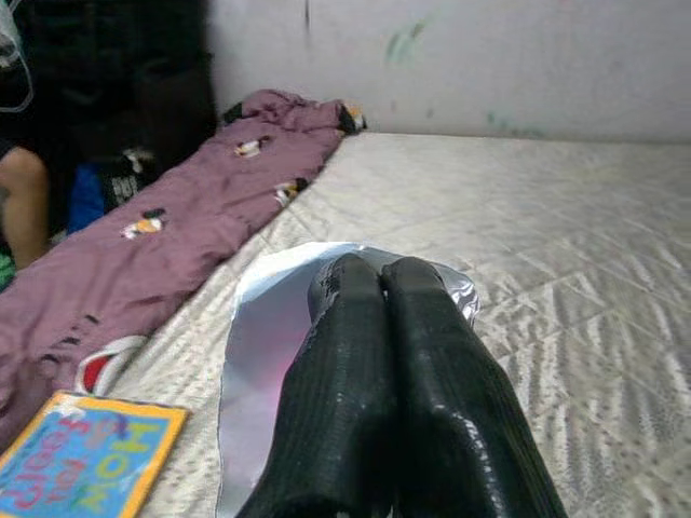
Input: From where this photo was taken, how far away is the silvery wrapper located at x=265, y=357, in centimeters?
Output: roughly 10.5 centimeters
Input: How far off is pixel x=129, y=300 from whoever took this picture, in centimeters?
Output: roughly 71.8 centimeters
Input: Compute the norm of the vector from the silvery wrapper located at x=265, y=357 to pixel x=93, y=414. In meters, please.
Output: roughly 0.573 meters
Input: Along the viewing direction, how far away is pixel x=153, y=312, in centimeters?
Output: roughly 70.5 centimeters
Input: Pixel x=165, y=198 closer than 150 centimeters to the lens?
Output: yes
